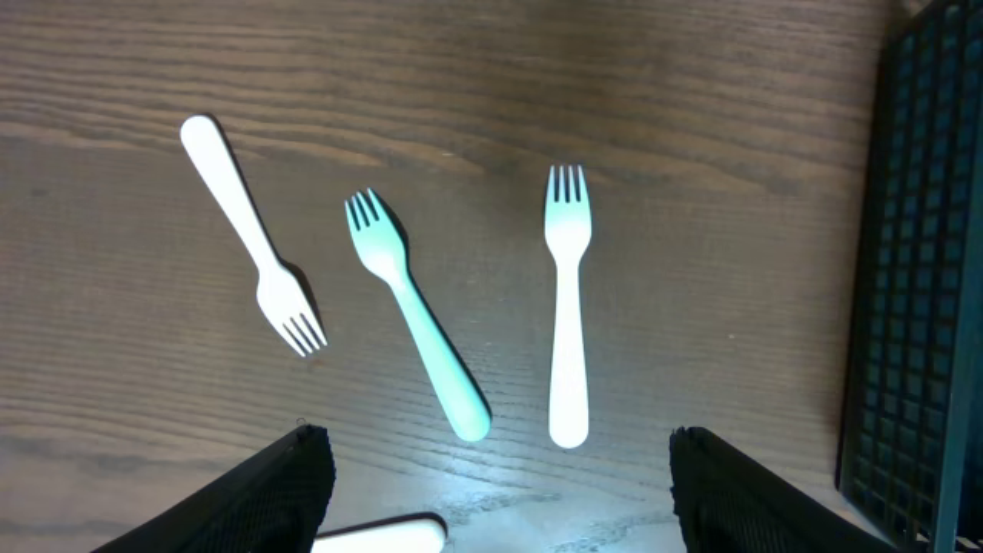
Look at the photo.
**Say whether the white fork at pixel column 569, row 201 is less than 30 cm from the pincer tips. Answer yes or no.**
yes

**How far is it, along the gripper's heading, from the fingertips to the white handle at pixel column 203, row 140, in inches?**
9.2 in along the approach axis.

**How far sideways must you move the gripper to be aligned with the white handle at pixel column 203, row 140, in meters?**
For the white handle at pixel column 203, row 140: 0.177 m left.

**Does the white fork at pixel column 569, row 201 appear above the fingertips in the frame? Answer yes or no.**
Yes.

